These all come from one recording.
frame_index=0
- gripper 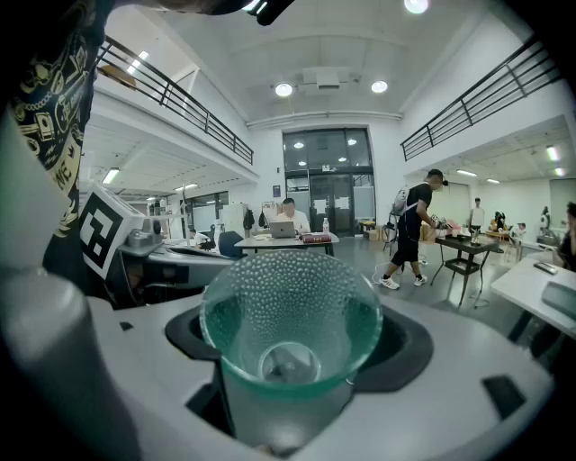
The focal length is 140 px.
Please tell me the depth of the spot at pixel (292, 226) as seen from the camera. 1.63 metres
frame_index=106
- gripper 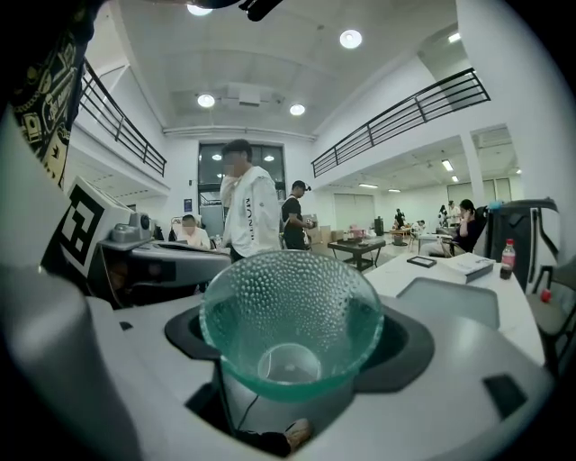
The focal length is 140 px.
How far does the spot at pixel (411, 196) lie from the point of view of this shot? 5.39 metres
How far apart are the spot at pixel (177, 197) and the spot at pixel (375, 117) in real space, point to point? 6.75 metres
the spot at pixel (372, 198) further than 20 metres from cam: Nope
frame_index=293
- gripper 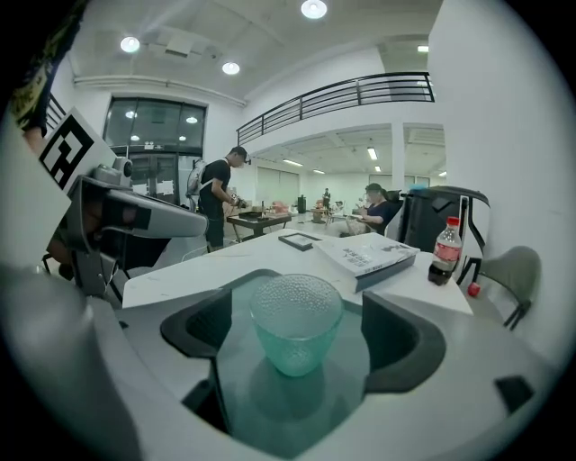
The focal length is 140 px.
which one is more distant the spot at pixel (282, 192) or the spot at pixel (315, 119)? The spot at pixel (282, 192)
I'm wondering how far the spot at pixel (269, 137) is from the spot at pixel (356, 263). 4.57 metres
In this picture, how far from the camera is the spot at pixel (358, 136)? 2.76 metres
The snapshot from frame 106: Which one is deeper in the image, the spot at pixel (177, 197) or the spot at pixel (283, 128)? The spot at pixel (283, 128)
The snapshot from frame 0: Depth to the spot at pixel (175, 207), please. 4.48 metres
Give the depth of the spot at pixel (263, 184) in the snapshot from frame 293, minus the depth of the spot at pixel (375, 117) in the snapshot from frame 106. 3.66 metres
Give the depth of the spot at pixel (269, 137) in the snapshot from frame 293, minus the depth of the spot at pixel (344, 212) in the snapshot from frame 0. -1.40 metres
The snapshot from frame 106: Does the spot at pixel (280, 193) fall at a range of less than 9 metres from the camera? Yep
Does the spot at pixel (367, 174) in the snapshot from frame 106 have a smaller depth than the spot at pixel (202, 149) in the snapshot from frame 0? Nope
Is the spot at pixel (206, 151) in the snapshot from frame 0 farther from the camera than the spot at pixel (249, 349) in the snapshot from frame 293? Yep
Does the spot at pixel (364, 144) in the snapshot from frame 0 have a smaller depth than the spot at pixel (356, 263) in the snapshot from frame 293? Nope
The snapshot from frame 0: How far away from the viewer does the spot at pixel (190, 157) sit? 2.32 metres
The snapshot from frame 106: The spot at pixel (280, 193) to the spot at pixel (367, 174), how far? 3.57 metres
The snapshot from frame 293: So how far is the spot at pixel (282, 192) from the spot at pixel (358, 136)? 4.98 metres
